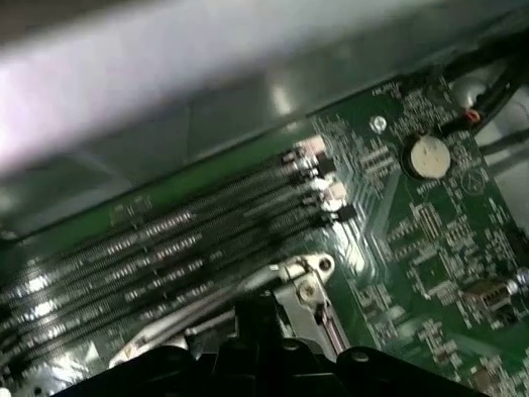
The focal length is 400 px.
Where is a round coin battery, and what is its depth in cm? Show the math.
Position in the image: (429, 155)
Edges: (404, 157), (450, 157)
Apparent size = 450 − 404 = 46 px
Real size ≈ 2.2 cm
Depth = focal length × real size ÷ apparent size = 400 × 2.2 ÷ 46 = 19.1 cm
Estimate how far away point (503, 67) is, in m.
0.217
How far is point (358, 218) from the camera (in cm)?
18.1
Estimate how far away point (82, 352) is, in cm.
15.8
